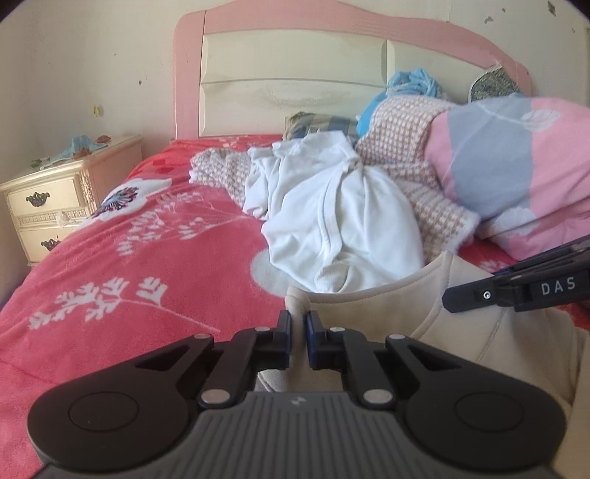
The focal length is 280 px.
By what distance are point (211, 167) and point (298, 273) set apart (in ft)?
1.104

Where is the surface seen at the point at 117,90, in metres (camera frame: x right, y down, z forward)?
(-0.732, -0.659, 0.799)

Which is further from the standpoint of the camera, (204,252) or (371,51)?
(371,51)

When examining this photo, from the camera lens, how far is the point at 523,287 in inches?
6.41

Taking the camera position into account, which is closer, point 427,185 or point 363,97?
point 427,185

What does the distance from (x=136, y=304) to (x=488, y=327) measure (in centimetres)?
33.1

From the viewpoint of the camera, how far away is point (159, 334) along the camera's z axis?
0.737 ft

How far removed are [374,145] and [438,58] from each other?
0.651m

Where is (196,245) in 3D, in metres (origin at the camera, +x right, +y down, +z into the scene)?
(-0.132, -0.009, 0.348)

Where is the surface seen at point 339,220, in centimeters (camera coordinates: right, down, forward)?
(4.8, -3.8, 31.6)

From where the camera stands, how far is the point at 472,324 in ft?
0.613

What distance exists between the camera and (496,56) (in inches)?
26.14

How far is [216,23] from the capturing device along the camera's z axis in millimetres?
662

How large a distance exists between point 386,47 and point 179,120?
2.452 ft

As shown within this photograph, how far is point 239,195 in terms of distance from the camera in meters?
0.457

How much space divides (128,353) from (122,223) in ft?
0.876

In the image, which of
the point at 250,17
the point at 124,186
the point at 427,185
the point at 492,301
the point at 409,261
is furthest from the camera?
the point at 250,17

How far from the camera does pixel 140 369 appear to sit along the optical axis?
2.58 inches

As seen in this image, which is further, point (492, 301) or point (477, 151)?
point (477, 151)

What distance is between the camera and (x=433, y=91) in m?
0.629

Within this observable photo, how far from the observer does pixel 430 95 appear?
0.630 meters

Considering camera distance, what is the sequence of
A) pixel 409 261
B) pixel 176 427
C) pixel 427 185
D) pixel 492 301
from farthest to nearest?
pixel 427 185, pixel 409 261, pixel 492 301, pixel 176 427

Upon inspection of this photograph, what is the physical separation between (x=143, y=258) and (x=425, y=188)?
1.271 ft
